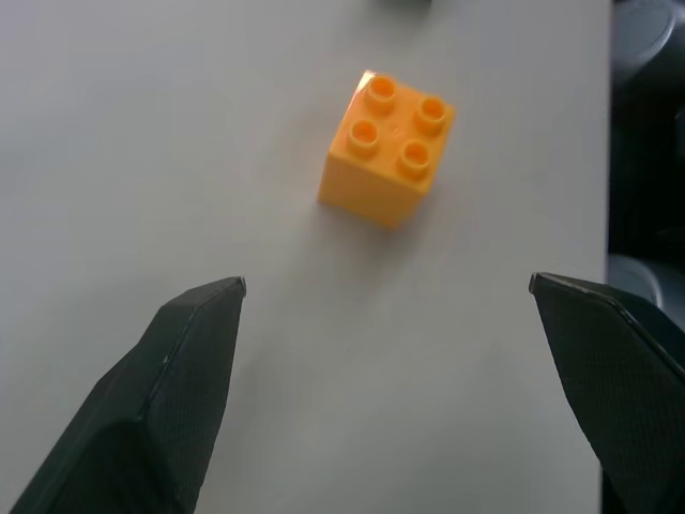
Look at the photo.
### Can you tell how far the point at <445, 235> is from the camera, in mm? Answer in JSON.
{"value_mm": 148}

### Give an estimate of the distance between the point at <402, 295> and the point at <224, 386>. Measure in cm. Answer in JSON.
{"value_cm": 7.4}

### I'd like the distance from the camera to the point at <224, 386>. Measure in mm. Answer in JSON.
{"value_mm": 85}

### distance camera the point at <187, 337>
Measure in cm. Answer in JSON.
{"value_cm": 6.7}

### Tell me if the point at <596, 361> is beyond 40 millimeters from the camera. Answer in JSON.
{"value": true}

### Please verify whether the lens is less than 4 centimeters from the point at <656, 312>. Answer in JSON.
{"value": false}

